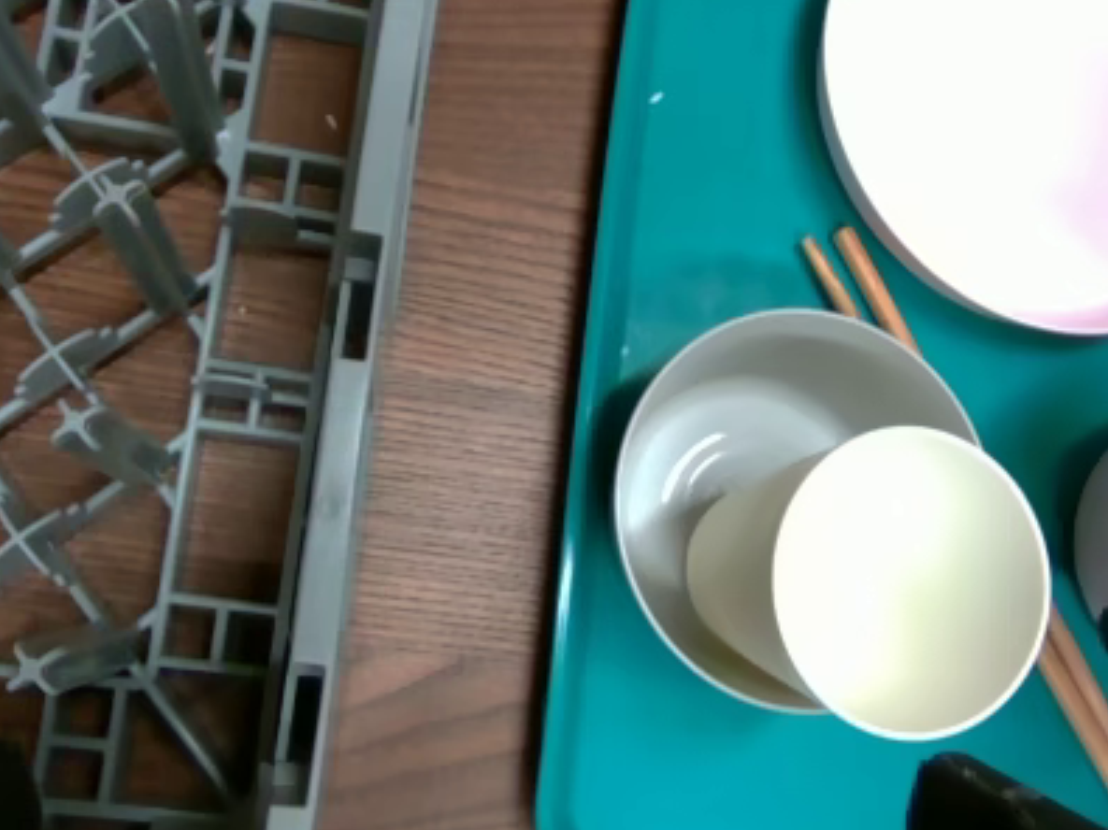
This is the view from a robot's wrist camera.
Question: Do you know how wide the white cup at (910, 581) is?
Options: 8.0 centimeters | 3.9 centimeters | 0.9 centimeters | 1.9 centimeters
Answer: 8.0 centimeters

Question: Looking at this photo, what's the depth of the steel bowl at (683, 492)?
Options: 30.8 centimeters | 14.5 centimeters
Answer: 30.8 centimeters

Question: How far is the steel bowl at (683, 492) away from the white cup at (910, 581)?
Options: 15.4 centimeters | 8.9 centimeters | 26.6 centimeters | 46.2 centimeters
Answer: 8.9 centimeters

